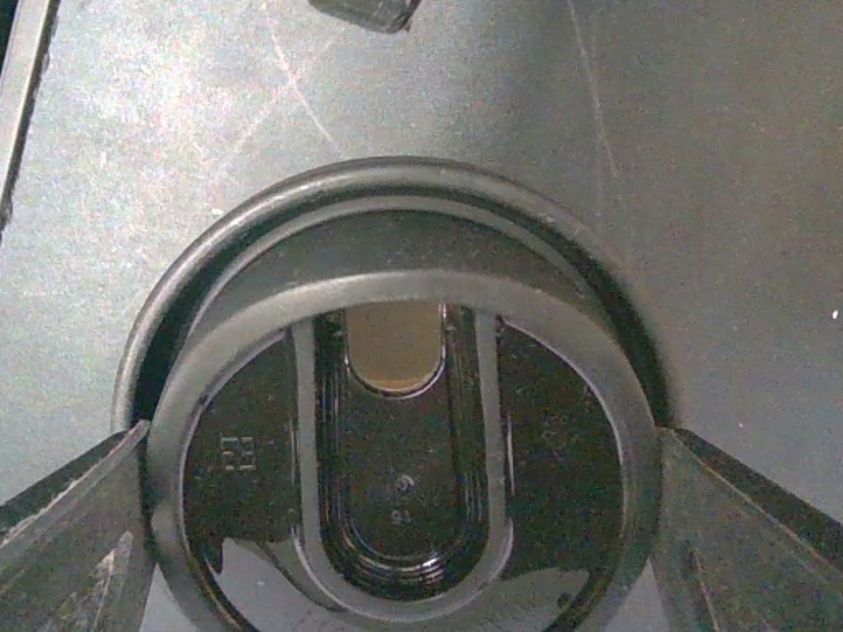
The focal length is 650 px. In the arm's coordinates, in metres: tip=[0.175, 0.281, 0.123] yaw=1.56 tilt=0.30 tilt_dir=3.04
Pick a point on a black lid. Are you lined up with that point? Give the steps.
Black lid: pixel (398, 335)
Going straight down, the gripper lands at: (403, 462)
Gap right in the image ≈ -0.001 m
Gap up in the image ≈ 0.018 m
Image right, in the arm's axes = (cos(yaw), sin(yaw)) = (cos(1.56), sin(1.56)) = (0.011, 1.000)
Image up, in the arm's axes = (-sin(yaw), cos(yaw)) = (-1.000, 0.011)
Move = gap right × image right + gap up × image up = -0.001 × (0.011, 1.000) + 0.018 × (-1.000, 0.011) = (-0.018, -0.001) m
Goal = tip + move = (0.175, 0.281) + (-0.018, -0.001) = (0.157, 0.280) m
Distance to move = √((-0.018)² + (-0.001)²) = 0.018 m
Lined up (within 0.02 m)? 0.018 < 0.02, so yes
